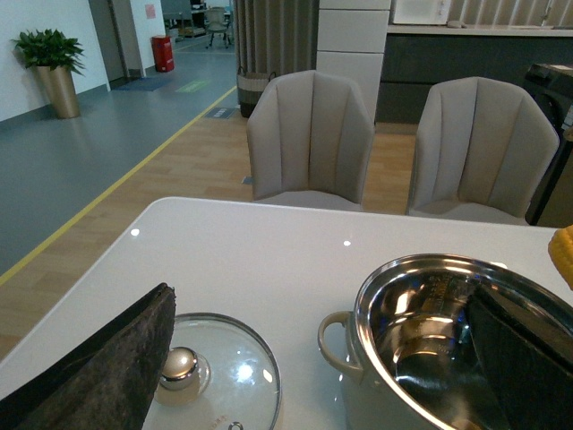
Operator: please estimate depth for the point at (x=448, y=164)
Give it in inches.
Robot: Roughly 54.8 in from the viewpoint.
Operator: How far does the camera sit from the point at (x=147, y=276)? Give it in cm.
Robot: Estimated at 63.8 cm.
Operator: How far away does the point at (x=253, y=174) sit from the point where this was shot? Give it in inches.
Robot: Somewhere near 57.0 in.
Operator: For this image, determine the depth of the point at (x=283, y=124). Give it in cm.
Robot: I'd say 142.0 cm.
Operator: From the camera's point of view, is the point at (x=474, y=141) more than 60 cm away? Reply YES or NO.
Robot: YES.
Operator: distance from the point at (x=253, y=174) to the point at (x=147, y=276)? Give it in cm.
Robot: They're about 86.6 cm apart.
